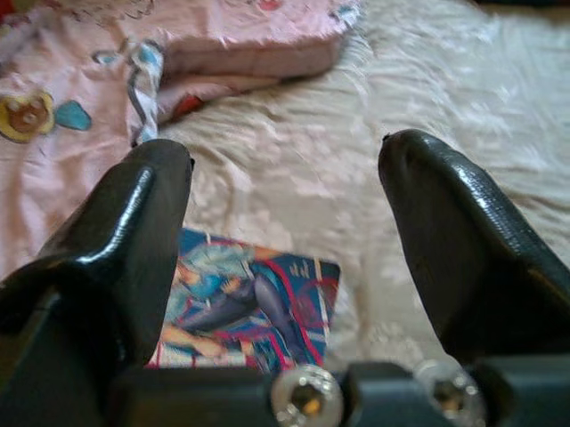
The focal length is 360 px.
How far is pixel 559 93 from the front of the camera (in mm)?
641

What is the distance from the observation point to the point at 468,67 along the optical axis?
0.696 meters

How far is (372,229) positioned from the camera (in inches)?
16.40

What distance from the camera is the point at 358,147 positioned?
1.702 ft

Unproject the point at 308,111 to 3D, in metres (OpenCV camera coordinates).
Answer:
(0.041, -0.157, 0.569)

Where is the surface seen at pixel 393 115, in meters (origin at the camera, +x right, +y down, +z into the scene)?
(0.180, -0.154, 0.578)

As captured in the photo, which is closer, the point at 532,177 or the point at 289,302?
the point at 289,302

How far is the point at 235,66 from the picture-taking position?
1.885ft

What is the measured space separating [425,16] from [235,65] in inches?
21.58

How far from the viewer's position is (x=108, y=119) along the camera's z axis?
17.49 inches

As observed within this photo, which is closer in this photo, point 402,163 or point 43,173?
point 402,163

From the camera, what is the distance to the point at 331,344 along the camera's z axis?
325mm

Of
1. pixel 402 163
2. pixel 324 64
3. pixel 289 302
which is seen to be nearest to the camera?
pixel 402 163

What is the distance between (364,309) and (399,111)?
36.7 cm

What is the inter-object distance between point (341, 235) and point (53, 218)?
30.7cm

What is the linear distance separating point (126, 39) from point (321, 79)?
0.364 meters

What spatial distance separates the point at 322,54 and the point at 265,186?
314 millimetres

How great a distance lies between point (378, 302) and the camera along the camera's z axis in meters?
0.355

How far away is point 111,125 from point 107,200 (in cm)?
42.8

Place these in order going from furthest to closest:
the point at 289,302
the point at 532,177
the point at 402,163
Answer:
the point at 532,177 > the point at 289,302 > the point at 402,163

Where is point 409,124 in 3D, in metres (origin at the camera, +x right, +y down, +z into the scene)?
(0.201, -0.136, 0.563)

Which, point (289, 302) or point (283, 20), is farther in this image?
point (283, 20)

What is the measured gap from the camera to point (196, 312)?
1.069ft
